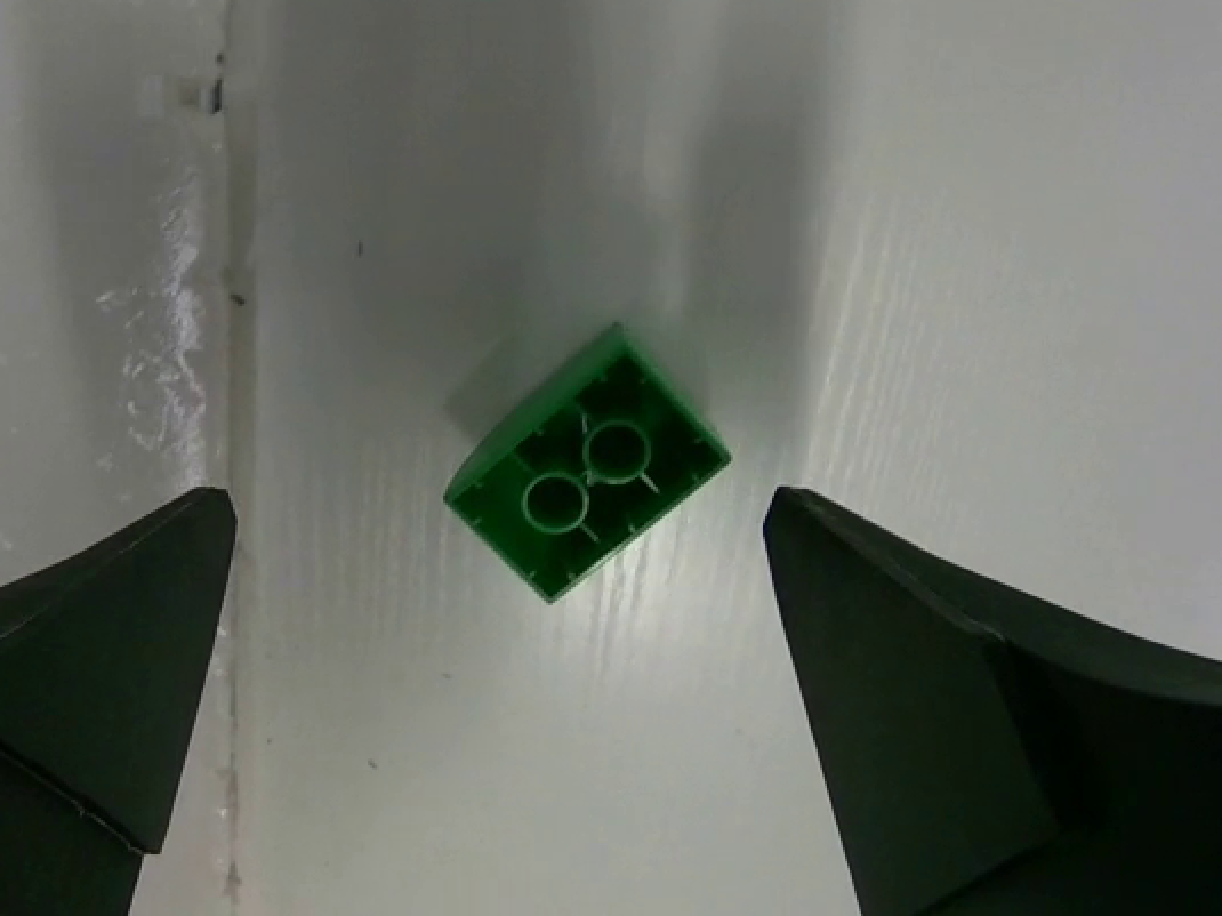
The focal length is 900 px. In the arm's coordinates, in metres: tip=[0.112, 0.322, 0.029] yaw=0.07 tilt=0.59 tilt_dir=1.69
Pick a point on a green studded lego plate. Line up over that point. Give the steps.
Green studded lego plate: pixel (601, 448)
Spot straight below the gripper: (503, 458)
Error right in the image ~ 0.019 m
Error up in the image ~ 0.003 m
Image right, in the arm's axes = (cos(yaw), sin(yaw)) = (cos(0.07), sin(0.07)) = (0.998, 0.070)
Image up, in the arm's axes = (-sin(yaw), cos(yaw)) = (-0.070, 0.998)
Move = error right * image right + error up * image up = 0.019 * (0.998, 0.070) + 0.003 * (-0.070, 0.998) = (0.019, 0.004) m
Target = tip + move = (0.112, 0.322) + (0.019, 0.004) = (0.131, 0.326) m
Length of the move = sqrt(0.019**2 + 0.004**2) = 0.019 m
Lined up to begin with (within 0.02 m)? 0.019 < 0.02, so yes
